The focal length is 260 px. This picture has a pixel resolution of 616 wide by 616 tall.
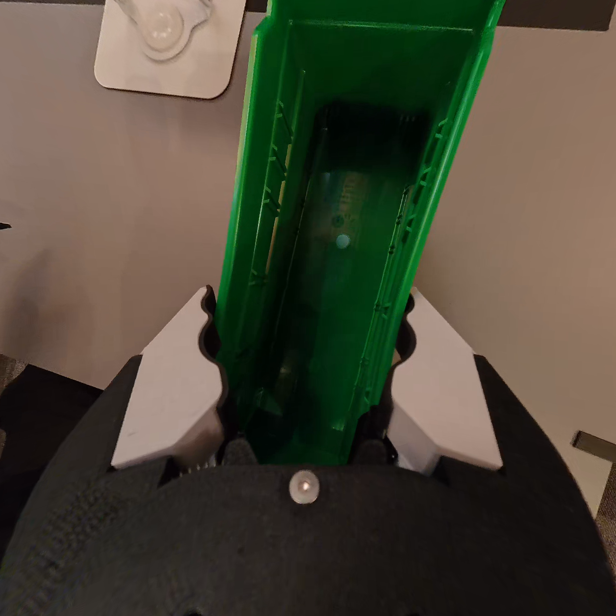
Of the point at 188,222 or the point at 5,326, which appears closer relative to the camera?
the point at 188,222

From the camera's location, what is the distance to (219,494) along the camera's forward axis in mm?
48

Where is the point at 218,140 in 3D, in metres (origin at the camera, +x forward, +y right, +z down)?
(0.362, -0.125, -0.235)

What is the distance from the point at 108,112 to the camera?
39.4 cm

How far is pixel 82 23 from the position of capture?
400 millimetres

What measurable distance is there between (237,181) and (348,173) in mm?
95

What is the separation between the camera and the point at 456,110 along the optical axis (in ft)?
0.383

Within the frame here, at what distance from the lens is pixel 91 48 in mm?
399

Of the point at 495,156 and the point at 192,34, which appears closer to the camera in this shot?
the point at 495,156

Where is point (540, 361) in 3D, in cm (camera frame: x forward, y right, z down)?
(29.0, 26.1, 6.0)

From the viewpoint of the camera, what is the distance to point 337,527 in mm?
44

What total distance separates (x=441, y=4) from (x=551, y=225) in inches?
10.82

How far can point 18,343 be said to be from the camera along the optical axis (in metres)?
0.433

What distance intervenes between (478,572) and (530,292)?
0.342m

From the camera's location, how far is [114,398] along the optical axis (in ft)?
0.230

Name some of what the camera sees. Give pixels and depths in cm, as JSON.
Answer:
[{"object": "long green bin", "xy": [266, 166], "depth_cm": 13.8}]

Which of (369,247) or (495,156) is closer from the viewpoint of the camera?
(369,247)

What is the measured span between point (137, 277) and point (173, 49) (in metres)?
0.325
